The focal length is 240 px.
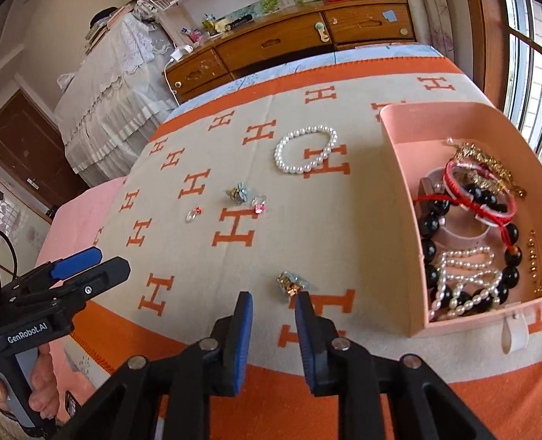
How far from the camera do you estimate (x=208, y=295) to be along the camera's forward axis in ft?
0.643

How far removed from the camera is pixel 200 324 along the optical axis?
18.3 centimetres

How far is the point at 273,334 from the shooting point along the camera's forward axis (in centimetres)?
15.5

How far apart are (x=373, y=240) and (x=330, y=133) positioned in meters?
0.136

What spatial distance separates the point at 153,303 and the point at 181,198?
0.462ft

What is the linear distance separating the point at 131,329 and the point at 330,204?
0.247 meters

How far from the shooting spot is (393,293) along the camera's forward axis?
0.137 m

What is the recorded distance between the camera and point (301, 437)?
0.341ft

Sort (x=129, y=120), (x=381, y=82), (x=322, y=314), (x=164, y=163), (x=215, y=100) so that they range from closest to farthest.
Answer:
(x=322, y=314) → (x=381, y=82) → (x=164, y=163) → (x=215, y=100) → (x=129, y=120)

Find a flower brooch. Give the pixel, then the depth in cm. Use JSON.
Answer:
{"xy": [238, 193], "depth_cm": 23.4}

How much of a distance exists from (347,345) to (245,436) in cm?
12.4

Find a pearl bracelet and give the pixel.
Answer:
(305, 149)

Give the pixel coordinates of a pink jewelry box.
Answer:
[401, 186]

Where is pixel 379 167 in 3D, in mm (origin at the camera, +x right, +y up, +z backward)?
(98, 49, -198)

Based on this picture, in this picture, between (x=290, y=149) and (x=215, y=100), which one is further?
(x=215, y=100)

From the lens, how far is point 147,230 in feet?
0.970

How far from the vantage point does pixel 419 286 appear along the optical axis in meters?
0.099

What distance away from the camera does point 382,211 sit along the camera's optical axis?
17.3 cm

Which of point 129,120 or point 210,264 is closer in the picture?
point 210,264

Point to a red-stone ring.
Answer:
[193,214]

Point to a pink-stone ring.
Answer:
(259, 205)

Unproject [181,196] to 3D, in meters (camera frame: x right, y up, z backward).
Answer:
(-0.119, 0.032, -0.301)
